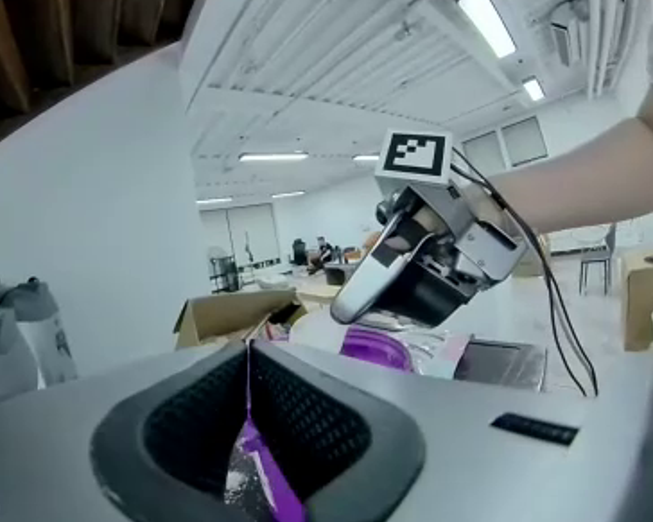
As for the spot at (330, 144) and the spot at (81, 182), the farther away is the spot at (330, 144).
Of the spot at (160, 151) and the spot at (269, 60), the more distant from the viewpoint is the spot at (269, 60).
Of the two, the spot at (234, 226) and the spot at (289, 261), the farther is the spot at (289, 261).
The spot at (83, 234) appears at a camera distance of 98 centimetres.
